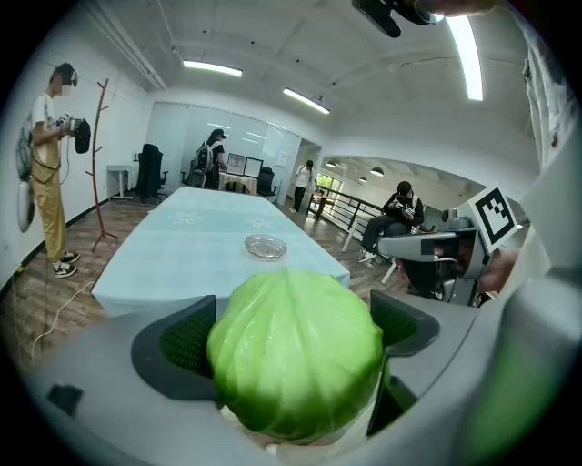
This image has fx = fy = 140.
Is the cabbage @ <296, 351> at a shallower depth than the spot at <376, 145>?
yes

